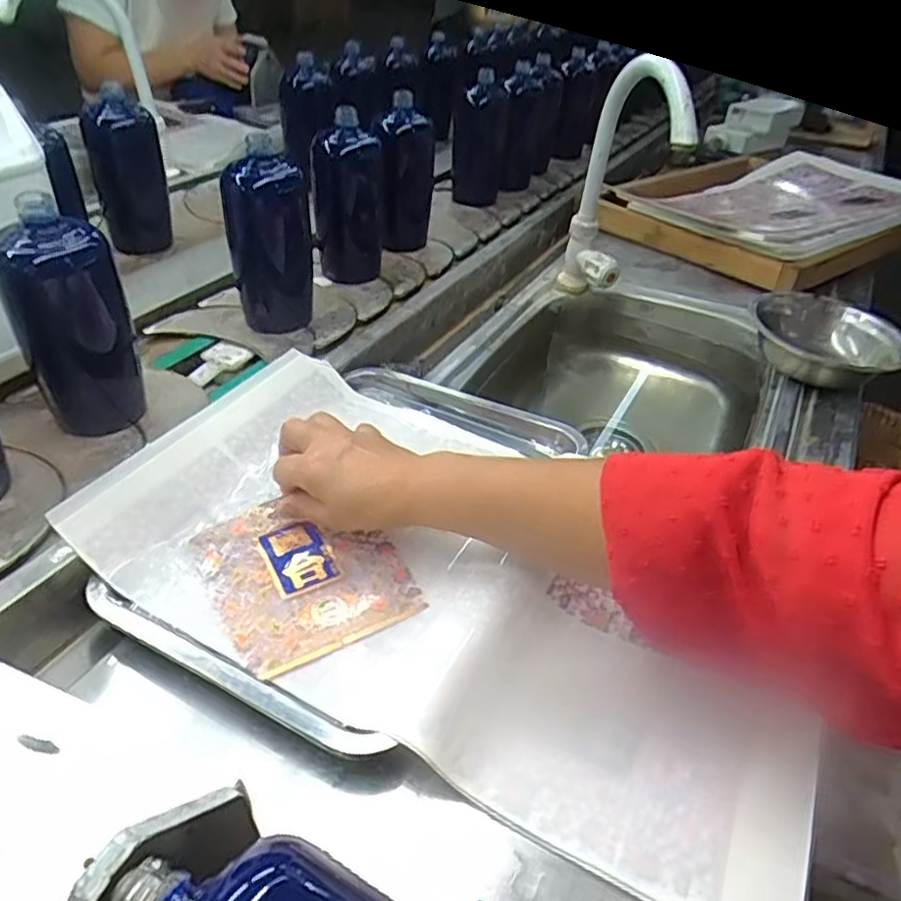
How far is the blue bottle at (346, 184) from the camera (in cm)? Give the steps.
Opposite edges: (344, 105), (349, 285)
Physical size: about 22.1 cm
Size in pixels = sqrt((349 - 344)^2 + (285 - 105)^2) = 180 px
Focal length: about 670 px
Distance from the camera = focal length * physical size / size in pixels = 670 * 22.1 / 180 = 82.3 cm
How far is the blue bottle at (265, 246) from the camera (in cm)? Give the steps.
Opposite edges: (256, 134), (279, 334)
Physical size: about 21.3 cm
Size in pixels = sqrt((279 - 256)^2 + (334 - 134)^2) = 201 px
Distance from the camera = focal length * physical size / size in pixels = 670 * 21.3 / 201 = 71.0 cm
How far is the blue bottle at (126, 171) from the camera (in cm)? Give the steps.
Opposite edges: (107, 85), (151, 255)
Physical size: about 22.1 cm
Size in pixels = sqrt((151 - 107)^2 + (255 - 85)^2) = 176 px
Distance from the camera = focal length * physical size / size in pixels = 670 * 22.1 / 176 = 84.1 cm
